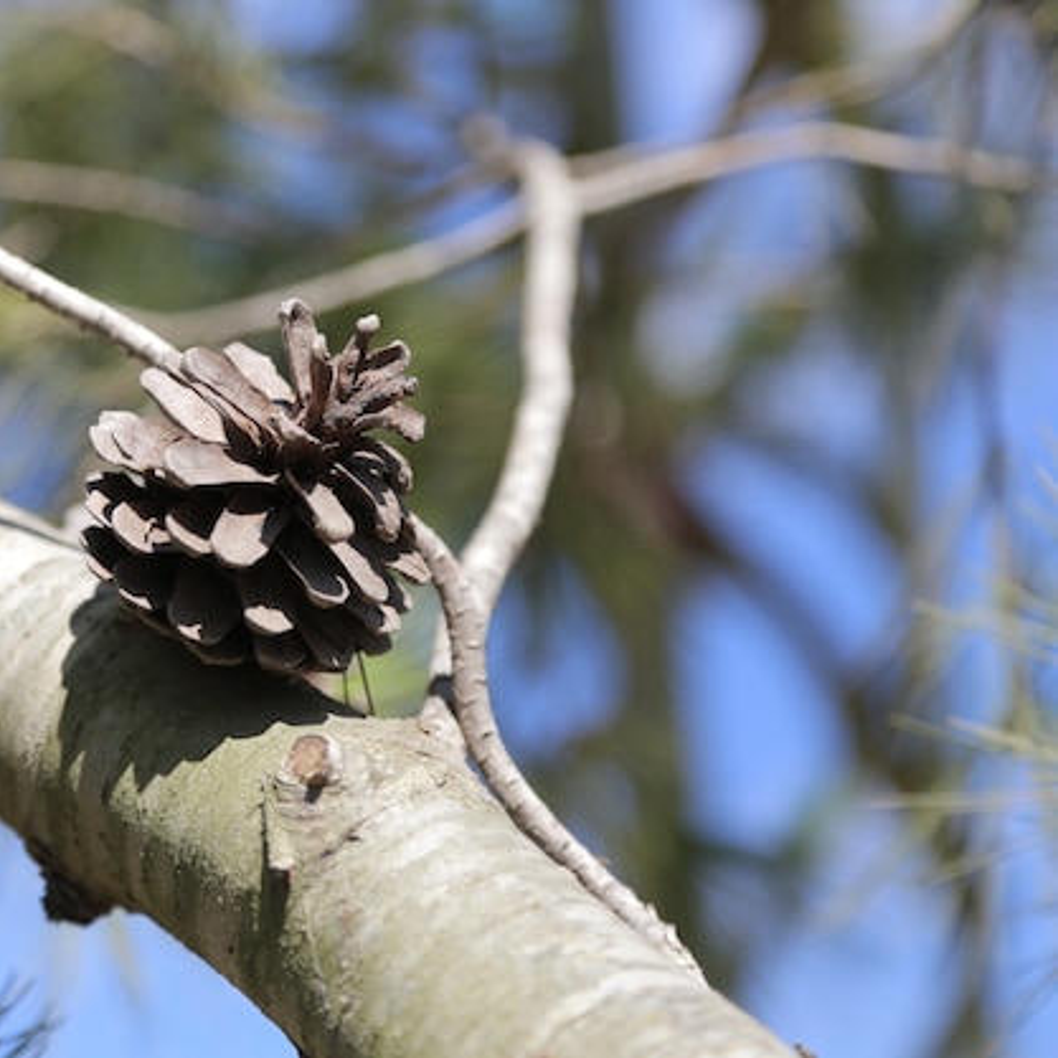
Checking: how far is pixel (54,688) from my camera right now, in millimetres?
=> Approx. 537 mm
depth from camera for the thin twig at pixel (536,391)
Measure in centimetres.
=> Approx. 61.9 cm
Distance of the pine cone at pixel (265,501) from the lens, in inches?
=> Approx. 20.3 in
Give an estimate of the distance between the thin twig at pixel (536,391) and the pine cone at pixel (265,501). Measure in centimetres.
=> Approx. 12.1 cm
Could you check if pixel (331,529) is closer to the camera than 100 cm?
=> Yes
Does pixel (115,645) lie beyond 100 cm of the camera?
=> No
